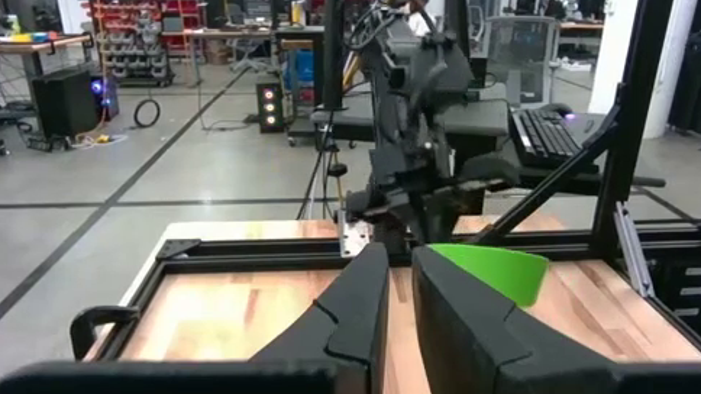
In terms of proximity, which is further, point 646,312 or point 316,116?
point 316,116

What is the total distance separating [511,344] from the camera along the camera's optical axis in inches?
2.47

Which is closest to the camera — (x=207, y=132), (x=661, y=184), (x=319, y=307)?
(x=319, y=307)

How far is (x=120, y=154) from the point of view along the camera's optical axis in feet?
12.971

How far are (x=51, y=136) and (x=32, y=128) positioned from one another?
1.065ft

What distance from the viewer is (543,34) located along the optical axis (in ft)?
11.058

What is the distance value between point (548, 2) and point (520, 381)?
5171mm

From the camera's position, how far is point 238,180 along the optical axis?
11.349 ft

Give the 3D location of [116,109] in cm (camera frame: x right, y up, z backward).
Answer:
(-242.6, 91.0, -484.1)

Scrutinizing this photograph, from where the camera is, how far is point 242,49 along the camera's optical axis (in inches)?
222.81

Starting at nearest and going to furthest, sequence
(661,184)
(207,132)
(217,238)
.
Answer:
(217,238) → (661,184) → (207,132)

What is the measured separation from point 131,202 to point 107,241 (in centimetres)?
52.0

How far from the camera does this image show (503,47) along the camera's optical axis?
11.381ft

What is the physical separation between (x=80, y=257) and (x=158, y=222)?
0.480m

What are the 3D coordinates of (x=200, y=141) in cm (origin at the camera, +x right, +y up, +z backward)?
(-137.2, 51.2, -429.1)

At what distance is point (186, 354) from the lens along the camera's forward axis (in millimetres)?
588

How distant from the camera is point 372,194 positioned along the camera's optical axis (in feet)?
1.797

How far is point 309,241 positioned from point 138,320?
0.296 m

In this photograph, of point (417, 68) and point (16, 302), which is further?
point (16, 302)

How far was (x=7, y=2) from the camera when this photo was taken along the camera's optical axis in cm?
457.4

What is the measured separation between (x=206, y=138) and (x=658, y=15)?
13.712 feet

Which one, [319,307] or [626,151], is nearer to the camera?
[319,307]

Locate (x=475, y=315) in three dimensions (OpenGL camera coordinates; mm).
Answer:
(19, -18, -72)
